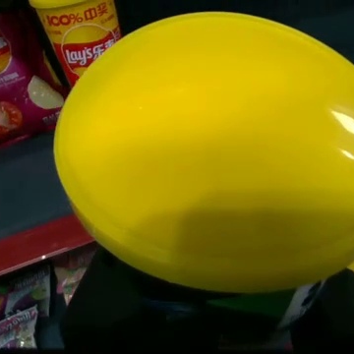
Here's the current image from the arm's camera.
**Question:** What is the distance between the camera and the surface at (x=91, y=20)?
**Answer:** Estimated at 26.8 cm.

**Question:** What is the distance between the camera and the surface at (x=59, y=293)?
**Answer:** Estimated at 74.2 cm.

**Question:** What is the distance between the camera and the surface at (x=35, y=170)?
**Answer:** Estimated at 44.1 cm.

